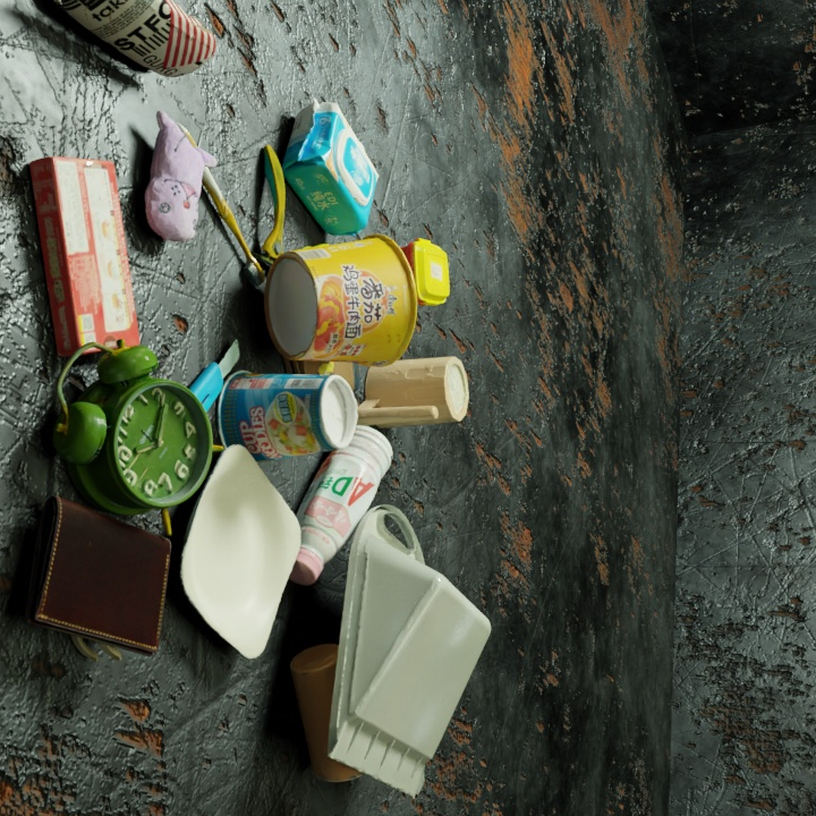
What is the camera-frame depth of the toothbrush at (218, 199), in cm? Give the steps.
Edge pixels: (185, 128), (262, 288)
True size across the line of sight ≈ 17.1 cm
Size in the image = √((262 - 185)² + (288 - 128)²) = 178 px
Focal length ≈ 1040 px
Distance from the camera = focal length · true size / size in the image = 1040 · 17.1 / 178 = 99.9 cm
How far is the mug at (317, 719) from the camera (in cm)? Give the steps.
Edge pixels: (311, 647), (335, 782)
True size across the line of sight ≈ 14.3 cm
Size in the image = √((335 - 311)² + (782 - 647)²) = 137 px
Distance from the camera = focal length · true size / size in the image = 1040 · 14.3 / 137 = 108.6 cm
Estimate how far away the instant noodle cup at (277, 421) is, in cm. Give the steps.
Edge pixels: (214, 416), (357, 419)
True size across the line of sight ≈ 13.8 cm
Size in the image = √((357 - 214)² + (419 - 416)²) = 143 px
Distance from the camera = focal length · true size / size in the image = 1040 · 13.8 / 143 = 100.4 cm
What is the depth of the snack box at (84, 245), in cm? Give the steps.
Edge pixels: (70, 158), (98, 343)
True size across the line of sight ≈ 14.8 cm
Size in the image = √((98 - 70)² + (343 - 158)²) = 187 px
Distance from the camera = focal length · true size / size in the image = 1040 · 14.8 / 187 = 82.3 cm
